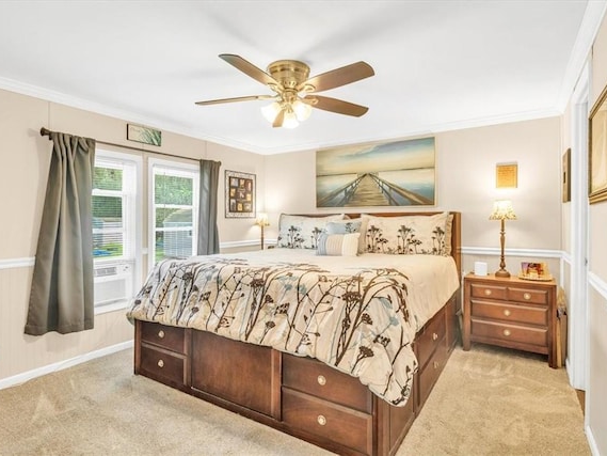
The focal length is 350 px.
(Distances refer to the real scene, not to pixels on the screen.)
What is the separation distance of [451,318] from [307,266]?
1.78 metres

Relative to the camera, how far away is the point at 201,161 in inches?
171

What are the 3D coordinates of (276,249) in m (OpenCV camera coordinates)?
(-0.32, 0.26, 4.26)

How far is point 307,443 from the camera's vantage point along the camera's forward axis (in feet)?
6.73

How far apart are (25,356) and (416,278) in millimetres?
3176

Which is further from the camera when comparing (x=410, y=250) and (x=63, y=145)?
(x=410, y=250)

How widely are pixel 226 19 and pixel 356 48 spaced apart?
0.86 m

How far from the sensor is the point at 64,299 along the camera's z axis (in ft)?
9.75

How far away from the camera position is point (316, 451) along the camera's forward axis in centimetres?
199

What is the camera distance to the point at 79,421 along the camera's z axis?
2.21 meters

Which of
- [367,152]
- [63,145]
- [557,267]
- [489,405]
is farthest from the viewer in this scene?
[367,152]

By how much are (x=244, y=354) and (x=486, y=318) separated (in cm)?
242

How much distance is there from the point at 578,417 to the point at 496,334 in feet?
3.57

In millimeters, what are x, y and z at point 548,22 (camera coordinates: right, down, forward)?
(1419, -1186, 2085)

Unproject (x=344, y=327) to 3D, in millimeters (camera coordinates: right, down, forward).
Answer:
(218, 536, 1914)

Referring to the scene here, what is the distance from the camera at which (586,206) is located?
2616 millimetres

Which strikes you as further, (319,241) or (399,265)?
(319,241)

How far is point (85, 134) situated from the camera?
10.7ft

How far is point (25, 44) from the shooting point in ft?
7.29

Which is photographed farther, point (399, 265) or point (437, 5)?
point (399, 265)

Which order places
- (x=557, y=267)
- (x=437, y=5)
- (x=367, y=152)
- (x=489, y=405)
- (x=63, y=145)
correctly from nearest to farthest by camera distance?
(x=437, y=5) < (x=489, y=405) < (x=63, y=145) < (x=557, y=267) < (x=367, y=152)

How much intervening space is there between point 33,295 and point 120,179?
134cm

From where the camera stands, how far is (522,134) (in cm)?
373
